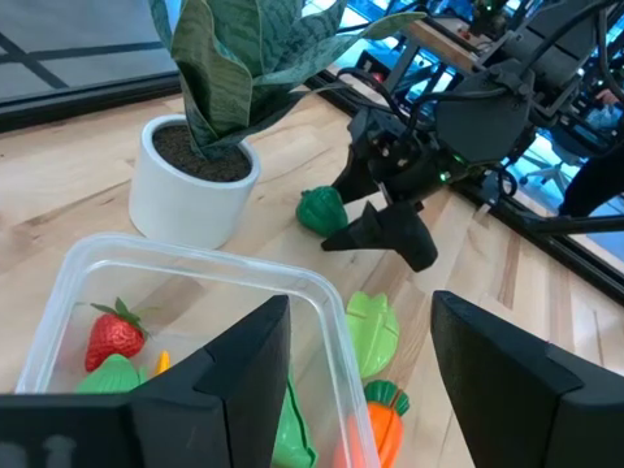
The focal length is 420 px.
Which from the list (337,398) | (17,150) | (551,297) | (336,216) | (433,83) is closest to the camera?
(337,398)

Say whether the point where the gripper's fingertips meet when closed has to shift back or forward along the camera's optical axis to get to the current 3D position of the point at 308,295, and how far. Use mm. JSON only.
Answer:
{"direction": "forward", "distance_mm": 186}

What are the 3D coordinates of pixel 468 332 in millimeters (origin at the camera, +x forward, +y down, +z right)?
(82, 19, 31)

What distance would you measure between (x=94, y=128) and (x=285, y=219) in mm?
206

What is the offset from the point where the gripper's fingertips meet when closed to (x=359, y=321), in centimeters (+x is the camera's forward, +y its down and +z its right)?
(22.5, 5.0, 2.6)

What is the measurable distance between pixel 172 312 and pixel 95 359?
5.5 cm

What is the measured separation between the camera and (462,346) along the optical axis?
8.5cm

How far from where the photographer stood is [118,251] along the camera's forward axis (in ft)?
0.80

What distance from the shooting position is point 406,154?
0.36 metres

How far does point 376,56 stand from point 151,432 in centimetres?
278.0

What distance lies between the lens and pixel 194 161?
32.7 centimetres

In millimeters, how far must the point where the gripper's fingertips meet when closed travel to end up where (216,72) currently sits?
187

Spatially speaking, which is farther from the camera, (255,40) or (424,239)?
(424,239)

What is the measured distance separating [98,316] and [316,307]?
138 millimetres

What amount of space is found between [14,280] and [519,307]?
0.52 m

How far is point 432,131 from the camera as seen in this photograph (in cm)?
36.3

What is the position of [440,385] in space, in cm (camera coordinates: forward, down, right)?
(36.7, 13.4, 11.3)

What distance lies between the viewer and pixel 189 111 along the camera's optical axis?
29.9 cm

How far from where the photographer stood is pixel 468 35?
2.04 meters

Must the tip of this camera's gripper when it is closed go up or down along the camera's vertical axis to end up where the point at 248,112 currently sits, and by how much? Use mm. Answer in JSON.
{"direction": "up", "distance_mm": 98}

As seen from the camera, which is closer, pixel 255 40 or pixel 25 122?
pixel 255 40

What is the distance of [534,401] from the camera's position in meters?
0.06

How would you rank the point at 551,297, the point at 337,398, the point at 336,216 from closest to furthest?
the point at 337,398
the point at 336,216
the point at 551,297

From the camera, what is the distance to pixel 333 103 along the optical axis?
2.396 ft

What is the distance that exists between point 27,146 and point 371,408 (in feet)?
1.14

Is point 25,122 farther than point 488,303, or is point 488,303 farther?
point 488,303

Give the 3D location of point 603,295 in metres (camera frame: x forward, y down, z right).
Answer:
(0.650, 0.097, 0.461)
